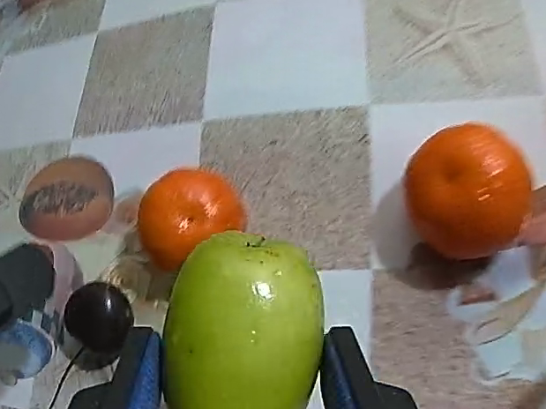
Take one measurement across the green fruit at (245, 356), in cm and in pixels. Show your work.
Physical size ≈ 3.4 cm
Edge pixels: (163, 338), (316, 372)
Size in pixels = √((316 − 163)² + (372 − 338)²) = 157 px
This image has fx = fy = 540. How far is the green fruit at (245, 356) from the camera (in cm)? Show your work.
Depth = focal length × physical size ÷ size in pixels = 540 × 3.4 ÷ 157 = 11.7 cm
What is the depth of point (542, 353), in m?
0.144
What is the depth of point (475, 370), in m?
0.150
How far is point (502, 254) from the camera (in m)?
0.160
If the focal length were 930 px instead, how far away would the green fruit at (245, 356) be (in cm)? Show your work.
Depth = focal length × physical size ÷ size in pixels = 930 × 3.4 ÷ 157 = 20.1 cm
